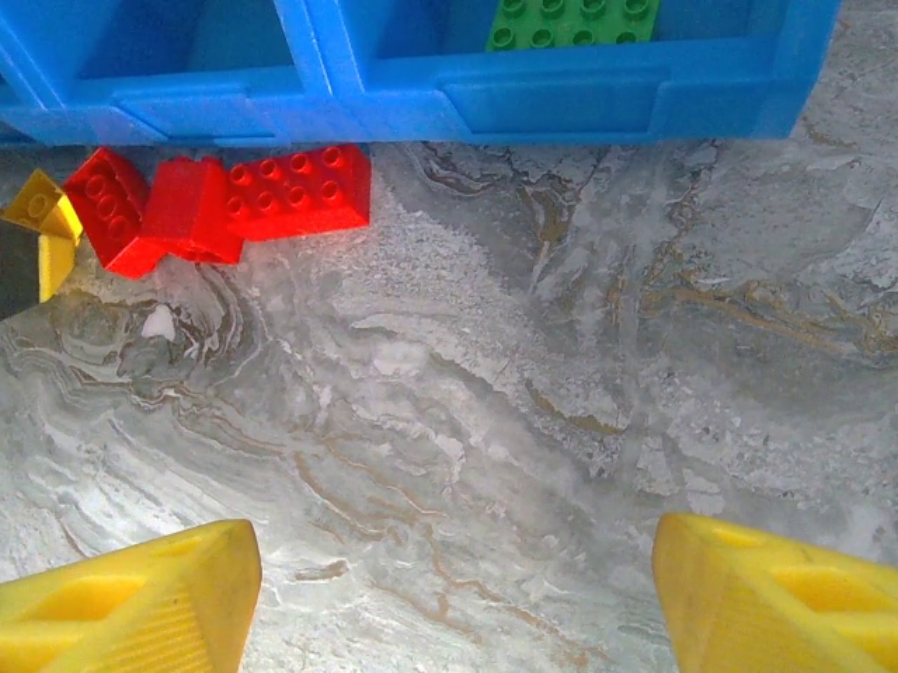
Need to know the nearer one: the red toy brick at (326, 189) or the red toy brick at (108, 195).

red toy brick at (326, 189)

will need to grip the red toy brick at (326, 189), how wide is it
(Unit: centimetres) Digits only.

3.5

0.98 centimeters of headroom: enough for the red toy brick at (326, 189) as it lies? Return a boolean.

False

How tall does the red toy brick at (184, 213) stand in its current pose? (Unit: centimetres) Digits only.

3.2

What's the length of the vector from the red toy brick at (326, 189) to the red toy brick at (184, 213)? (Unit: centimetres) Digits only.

6.6

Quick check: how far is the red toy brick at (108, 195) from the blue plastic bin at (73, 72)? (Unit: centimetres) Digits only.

5.6

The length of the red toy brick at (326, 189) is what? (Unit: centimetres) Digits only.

6.5

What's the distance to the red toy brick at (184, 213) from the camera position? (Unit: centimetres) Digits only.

24.1

